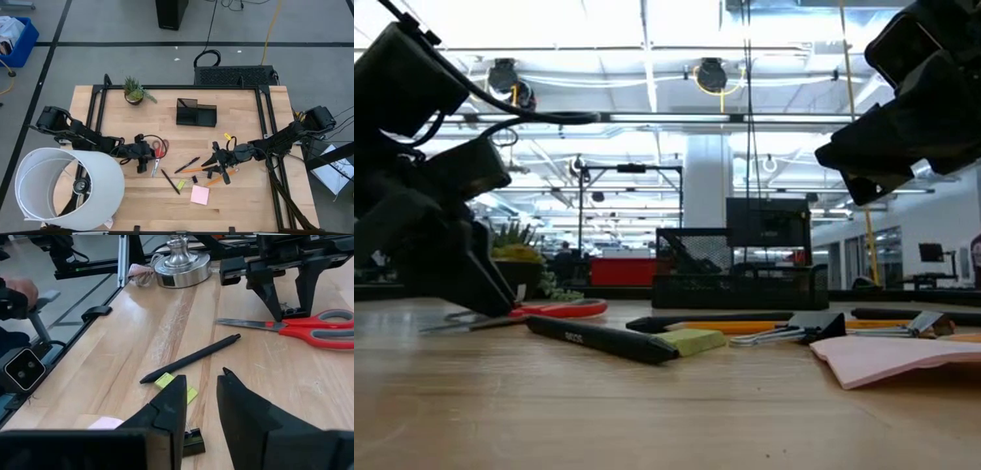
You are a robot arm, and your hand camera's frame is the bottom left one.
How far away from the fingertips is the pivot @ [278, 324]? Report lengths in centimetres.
Looks like 24.0cm.
